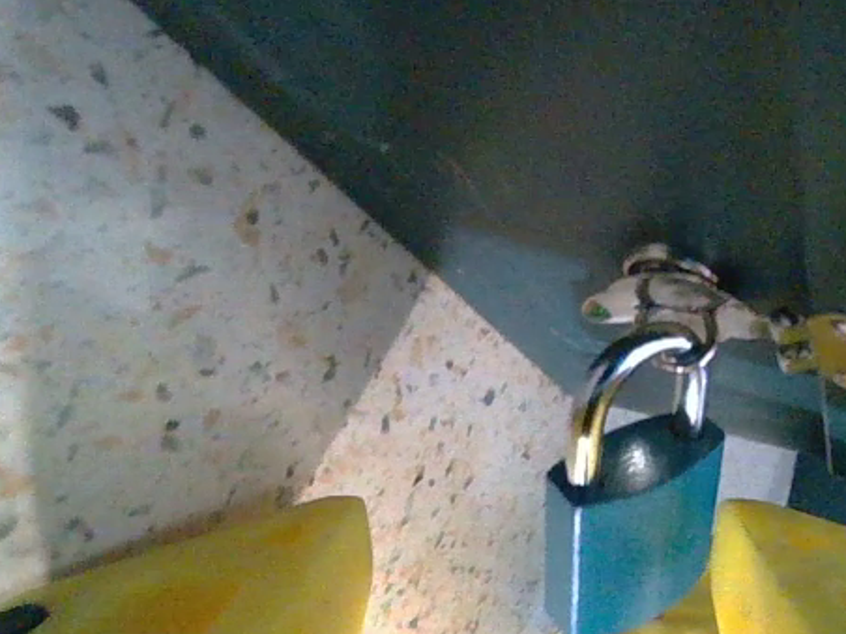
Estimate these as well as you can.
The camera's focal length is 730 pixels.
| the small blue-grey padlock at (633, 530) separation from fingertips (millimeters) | 12 |
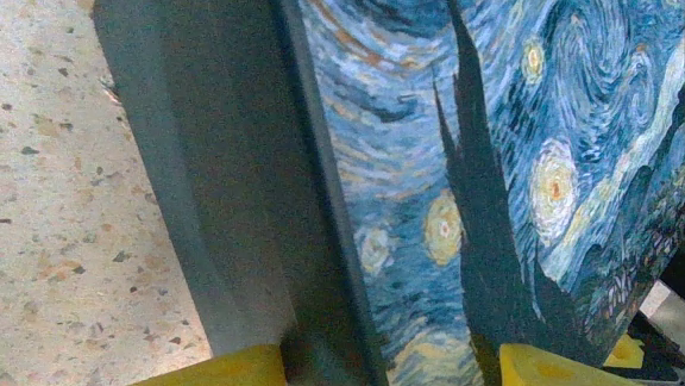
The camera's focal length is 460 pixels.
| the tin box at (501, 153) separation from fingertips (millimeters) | 48 |
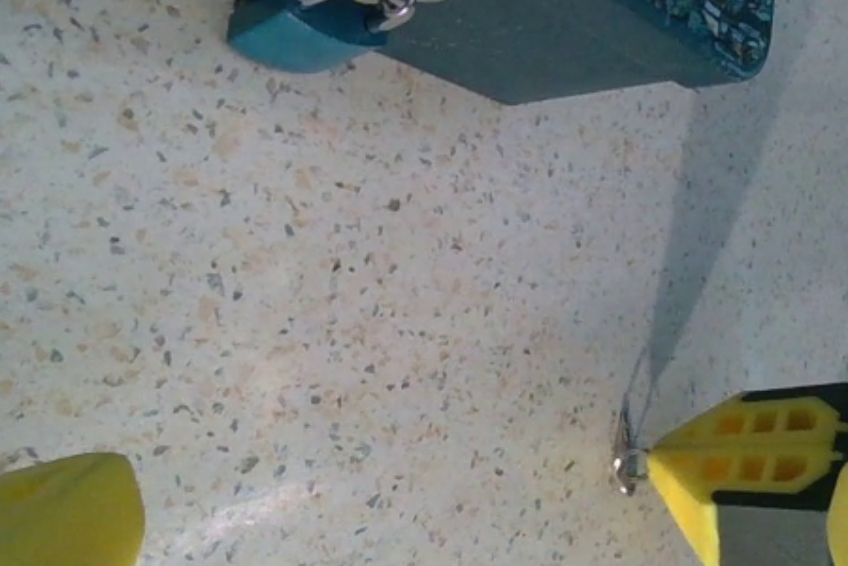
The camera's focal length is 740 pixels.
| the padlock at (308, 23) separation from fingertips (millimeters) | 94 |
